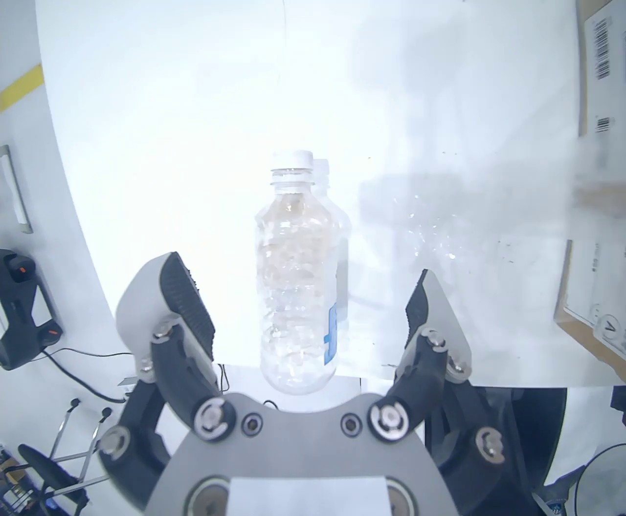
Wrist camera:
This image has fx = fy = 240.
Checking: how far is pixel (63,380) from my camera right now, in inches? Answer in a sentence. The distance from the camera to pixel (63,380) is 57.3 in.
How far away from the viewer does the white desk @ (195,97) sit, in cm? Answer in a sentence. The distance from the camera to the white desk @ (195,97) is 19.4 cm.
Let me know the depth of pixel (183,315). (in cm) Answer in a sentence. Pixel (183,315) is at a depth of 9.1 cm.
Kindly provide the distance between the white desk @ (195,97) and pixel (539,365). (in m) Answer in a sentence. The straight-line distance between the white desk @ (195,97) and pixel (539,365) is 0.384 m.
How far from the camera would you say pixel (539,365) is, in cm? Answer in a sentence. In camera coordinates, pixel (539,365) has a depth of 19.2 cm.
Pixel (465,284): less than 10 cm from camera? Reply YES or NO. NO
